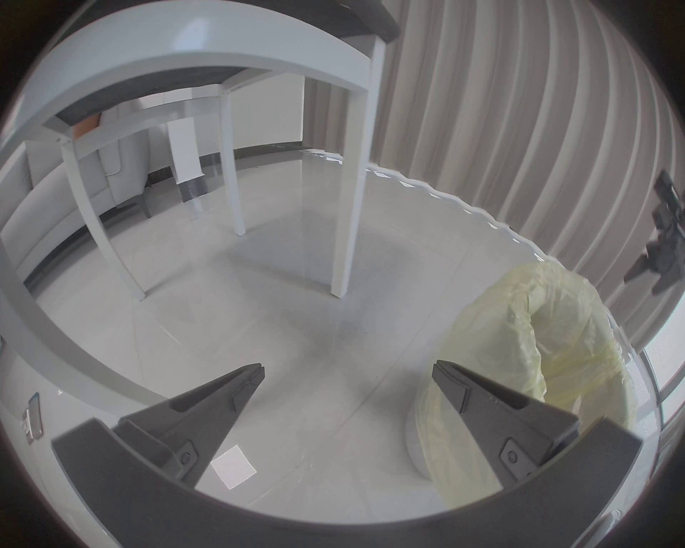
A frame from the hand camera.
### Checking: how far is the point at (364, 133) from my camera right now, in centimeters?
18.9 cm

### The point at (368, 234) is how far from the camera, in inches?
23.6 in

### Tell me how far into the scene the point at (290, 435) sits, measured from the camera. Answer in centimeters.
21.0 cm

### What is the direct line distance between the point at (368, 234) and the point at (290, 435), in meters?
0.559 m

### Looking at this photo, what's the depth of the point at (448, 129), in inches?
32.3 in

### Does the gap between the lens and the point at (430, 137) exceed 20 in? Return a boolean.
true

